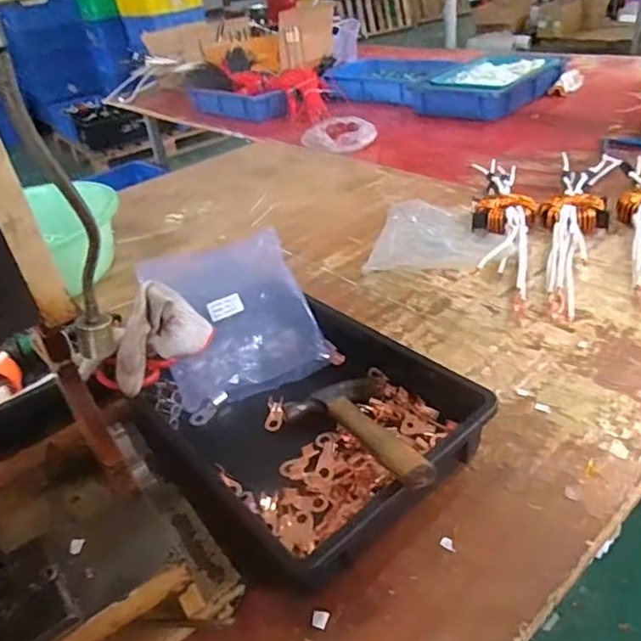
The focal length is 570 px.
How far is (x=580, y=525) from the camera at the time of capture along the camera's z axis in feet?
1.516

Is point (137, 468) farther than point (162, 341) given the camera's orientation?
No

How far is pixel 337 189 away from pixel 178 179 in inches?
15.18

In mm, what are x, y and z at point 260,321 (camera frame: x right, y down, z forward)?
(-71, 1, 667)

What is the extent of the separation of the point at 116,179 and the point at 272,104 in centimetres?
75.9

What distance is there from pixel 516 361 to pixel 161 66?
63.81 inches

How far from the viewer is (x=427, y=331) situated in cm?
69.6

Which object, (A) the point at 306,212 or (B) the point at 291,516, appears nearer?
(B) the point at 291,516

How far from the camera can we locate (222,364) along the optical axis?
2.173 feet

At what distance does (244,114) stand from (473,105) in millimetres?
618

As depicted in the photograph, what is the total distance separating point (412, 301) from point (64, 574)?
1.660 feet

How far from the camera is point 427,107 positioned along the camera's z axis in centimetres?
139.9

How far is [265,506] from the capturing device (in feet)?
1.665

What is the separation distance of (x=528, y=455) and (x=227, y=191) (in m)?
0.834

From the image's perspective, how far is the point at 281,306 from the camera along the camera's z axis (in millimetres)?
669

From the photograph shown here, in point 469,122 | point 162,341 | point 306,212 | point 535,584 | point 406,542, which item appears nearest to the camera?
point 535,584

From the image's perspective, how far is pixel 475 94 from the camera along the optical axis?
1.310 m

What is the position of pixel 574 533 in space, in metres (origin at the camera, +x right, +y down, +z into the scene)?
(0.204, 0.171, 0.458)

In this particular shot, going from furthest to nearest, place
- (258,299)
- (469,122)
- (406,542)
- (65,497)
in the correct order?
(469,122), (258,299), (65,497), (406,542)

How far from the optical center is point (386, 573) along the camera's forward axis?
456mm

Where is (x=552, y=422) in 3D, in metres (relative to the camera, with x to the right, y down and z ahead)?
(0.226, 0.099, 0.553)

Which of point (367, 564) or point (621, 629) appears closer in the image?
point (367, 564)

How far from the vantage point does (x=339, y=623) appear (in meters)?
0.429
